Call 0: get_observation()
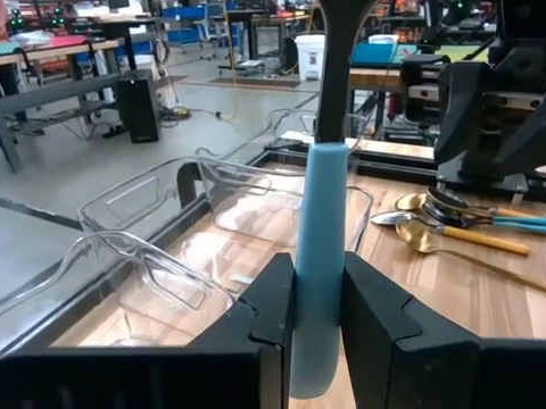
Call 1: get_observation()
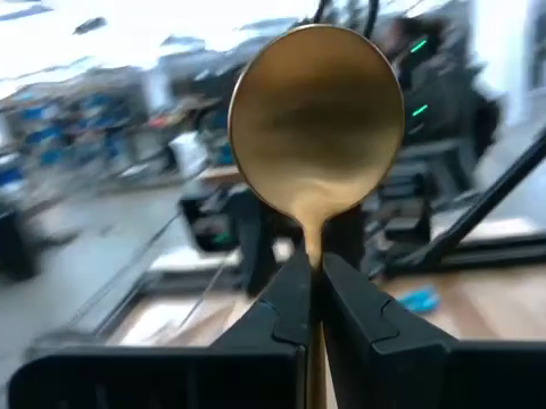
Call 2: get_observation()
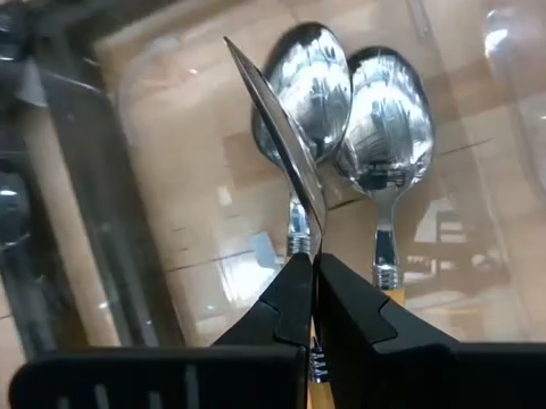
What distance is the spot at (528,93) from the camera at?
0.14 meters
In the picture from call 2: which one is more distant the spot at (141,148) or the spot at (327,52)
the spot at (141,148)
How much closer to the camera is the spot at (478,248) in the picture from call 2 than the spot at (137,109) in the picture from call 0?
3.10 meters
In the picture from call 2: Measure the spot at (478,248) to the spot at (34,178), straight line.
0.21 meters
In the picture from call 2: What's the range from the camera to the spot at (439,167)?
0.15 meters
